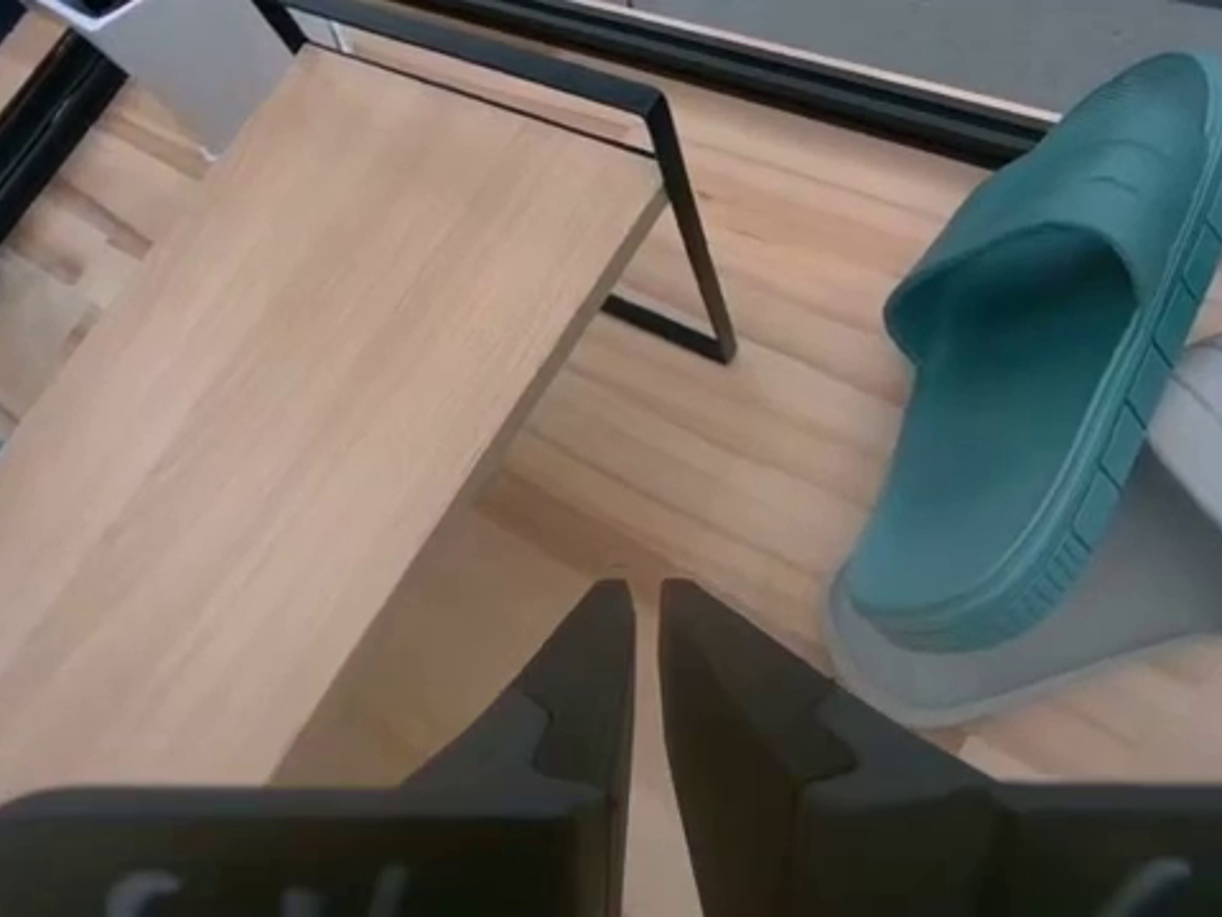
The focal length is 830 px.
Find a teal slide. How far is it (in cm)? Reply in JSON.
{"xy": [1037, 317], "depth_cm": 31.2}
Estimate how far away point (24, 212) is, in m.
0.638
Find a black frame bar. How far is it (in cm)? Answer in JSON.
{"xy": [596, 87], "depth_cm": 25.7}
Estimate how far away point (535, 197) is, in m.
0.294
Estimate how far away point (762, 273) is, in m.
0.417
